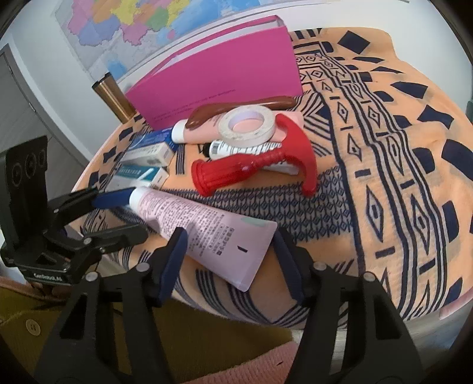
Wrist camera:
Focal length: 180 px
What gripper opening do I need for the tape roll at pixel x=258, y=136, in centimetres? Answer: 5.7 cm
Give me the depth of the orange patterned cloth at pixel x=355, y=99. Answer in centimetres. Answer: 17.4 cm
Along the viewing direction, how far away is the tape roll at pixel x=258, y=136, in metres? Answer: 0.160 m
